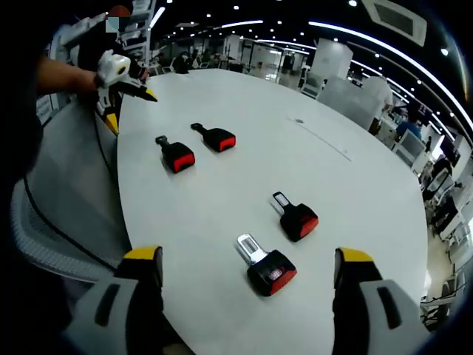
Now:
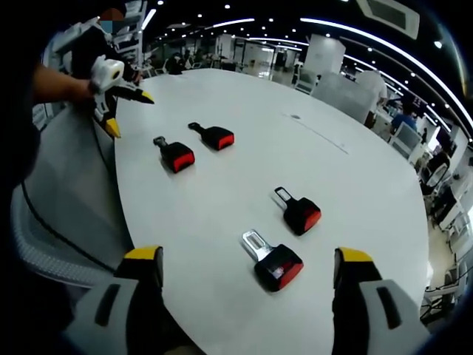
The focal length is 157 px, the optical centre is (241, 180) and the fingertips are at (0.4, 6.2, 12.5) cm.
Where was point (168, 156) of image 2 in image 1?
[169, 156]
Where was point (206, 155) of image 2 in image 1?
[207, 157]
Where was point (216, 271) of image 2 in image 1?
[211, 273]
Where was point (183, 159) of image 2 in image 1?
[183, 160]
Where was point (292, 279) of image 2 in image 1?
[284, 285]
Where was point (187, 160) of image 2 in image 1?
[187, 161]
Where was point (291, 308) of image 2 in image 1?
[284, 313]
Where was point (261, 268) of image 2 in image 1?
[254, 272]
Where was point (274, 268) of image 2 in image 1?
[266, 273]
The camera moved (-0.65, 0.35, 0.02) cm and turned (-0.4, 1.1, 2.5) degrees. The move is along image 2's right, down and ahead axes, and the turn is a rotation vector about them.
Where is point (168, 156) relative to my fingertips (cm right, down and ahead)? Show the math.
In image 1: (169, 156)
Lens distortion: small
Without the rotation = (169, 156) rotated by (0.4, -1.1, -2.5) degrees = (164, 158)
Parallax in x = 164 - 168 = -4 px, too small to triangulate
Depth: about 26.7 cm
Right of the camera: about -13.5 cm
Down from the camera: about -4.6 cm
From the fingertips = (right, down, depth) - fingertips = (-13.5, -4.6, 26.7) - (0.4, 6.2, 12.5) = (-13.9, -10.8, 14.2) cm
Between the fingers? no
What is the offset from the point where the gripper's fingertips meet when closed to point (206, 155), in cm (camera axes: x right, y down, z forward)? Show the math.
In image 1: (207, 157)
Lens distortion: small
Without the rotation = (207, 157) rotated by (0.4, -1.1, -2.5) degrees = (203, 157)
Parallax in x = 203 - 206 = -3 px, too small to triangulate
Depth: about 32.0 cm
Right of the camera: about -7.3 cm
Down from the camera: about -5.3 cm
From the fingertips = (right, down, depth) - fingertips = (-7.3, -5.3, 32.0) - (0.4, 6.2, 12.5) = (-7.7, -11.5, 19.5) cm
Between the fingers? no
